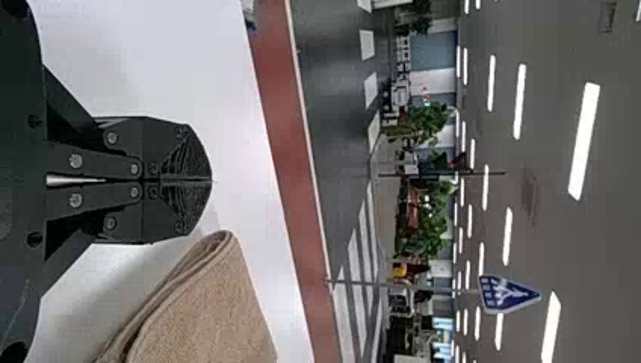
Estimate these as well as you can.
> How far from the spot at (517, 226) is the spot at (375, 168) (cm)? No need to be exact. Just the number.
280
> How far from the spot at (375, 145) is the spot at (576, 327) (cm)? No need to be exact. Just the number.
474
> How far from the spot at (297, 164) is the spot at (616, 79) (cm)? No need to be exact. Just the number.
295
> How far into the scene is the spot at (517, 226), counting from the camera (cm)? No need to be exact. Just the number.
579
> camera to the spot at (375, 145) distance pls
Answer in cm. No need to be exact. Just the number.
739
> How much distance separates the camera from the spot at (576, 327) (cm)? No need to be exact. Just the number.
370
